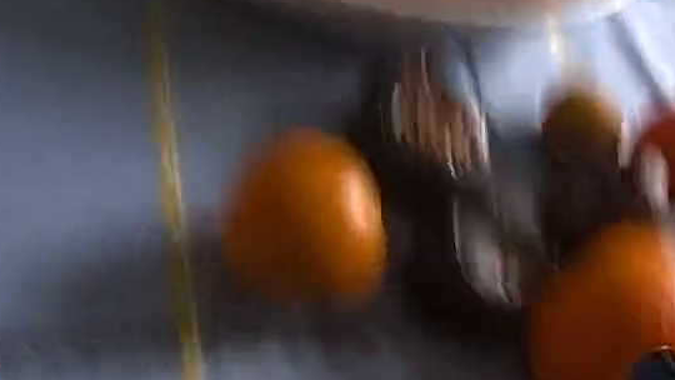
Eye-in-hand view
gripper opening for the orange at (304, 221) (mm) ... 36
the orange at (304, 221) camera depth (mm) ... 168
